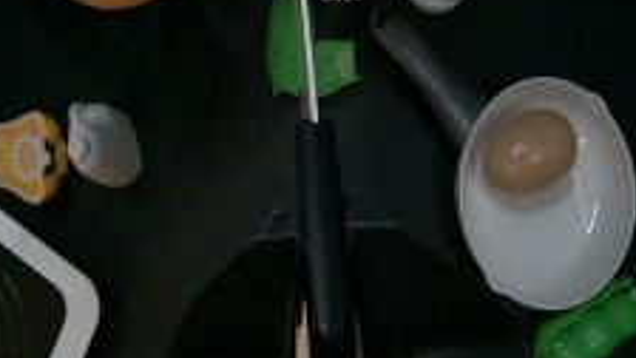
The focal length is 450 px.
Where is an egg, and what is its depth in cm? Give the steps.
Position in the image: (532, 152)
Opposite edges: (484, 152), (574, 152)
Apparent span = 574 − 484 = 90 px
Actual span ≈ 5.4 cm
Depth = focal length × actual span / apparent span = 450 × 5.4 / 90 = 27.0 cm
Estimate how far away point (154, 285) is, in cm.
31.8
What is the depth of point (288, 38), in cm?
31.3
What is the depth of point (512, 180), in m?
0.287
